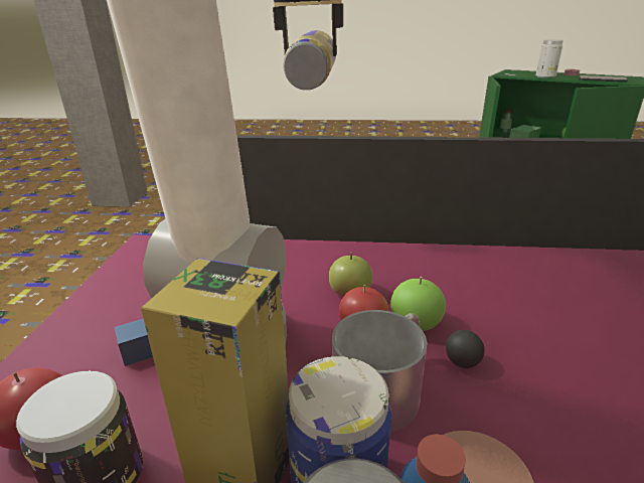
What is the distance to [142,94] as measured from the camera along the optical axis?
1.179ft

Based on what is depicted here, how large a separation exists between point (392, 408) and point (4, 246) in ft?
8.420

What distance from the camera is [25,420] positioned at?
1.069 feet

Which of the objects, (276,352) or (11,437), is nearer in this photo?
(276,352)

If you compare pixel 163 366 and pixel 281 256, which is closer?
pixel 163 366

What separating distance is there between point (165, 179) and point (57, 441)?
0.725ft

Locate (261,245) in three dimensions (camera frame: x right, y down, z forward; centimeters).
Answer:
(-6.3, 0.4, 45.4)

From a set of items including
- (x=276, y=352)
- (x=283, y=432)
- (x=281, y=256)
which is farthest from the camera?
(x=281, y=256)

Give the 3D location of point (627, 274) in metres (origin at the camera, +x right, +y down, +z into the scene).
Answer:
(0.460, 0.049, 0.662)

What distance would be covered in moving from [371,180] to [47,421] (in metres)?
0.687

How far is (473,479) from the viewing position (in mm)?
375

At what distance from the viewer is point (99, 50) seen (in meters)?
2.365

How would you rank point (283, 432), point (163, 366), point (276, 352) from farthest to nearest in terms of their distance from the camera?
point (283, 432) > point (276, 352) > point (163, 366)

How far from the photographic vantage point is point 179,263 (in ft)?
1.474

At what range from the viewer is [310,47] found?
605 millimetres

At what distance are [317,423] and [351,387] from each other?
4.0cm

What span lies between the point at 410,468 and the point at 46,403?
0.909ft

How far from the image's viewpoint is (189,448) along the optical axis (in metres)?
0.333

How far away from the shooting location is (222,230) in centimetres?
42.9

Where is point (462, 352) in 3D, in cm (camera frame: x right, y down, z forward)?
(15.1, 12.0, 47.5)

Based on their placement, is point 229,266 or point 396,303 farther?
point 396,303

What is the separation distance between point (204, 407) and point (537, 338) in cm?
41.7

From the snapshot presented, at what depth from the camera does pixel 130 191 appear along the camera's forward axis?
2726mm
